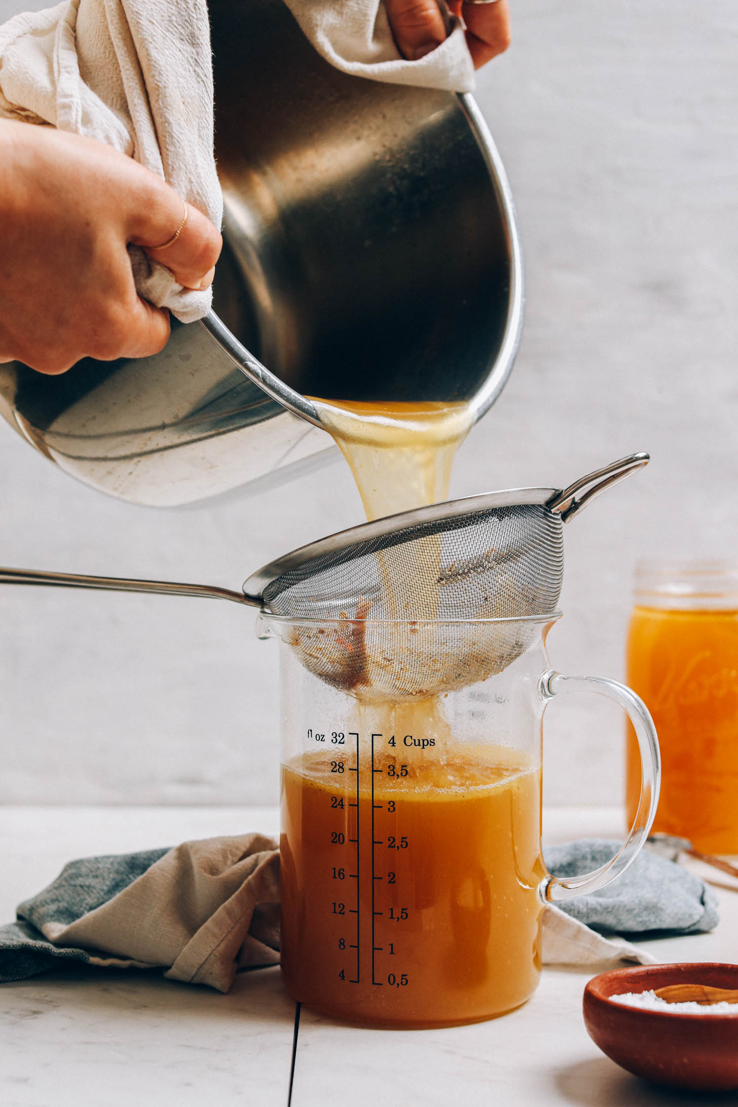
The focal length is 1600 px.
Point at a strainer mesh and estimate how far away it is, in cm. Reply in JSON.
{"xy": [420, 601], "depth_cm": 65.0}
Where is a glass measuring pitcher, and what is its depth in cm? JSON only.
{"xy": [427, 835], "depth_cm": 63.3}
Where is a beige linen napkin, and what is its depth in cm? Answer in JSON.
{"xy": [189, 913], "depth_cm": 69.8}
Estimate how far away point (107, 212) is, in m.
0.59
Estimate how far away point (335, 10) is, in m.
0.75
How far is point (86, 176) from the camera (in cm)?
58.1
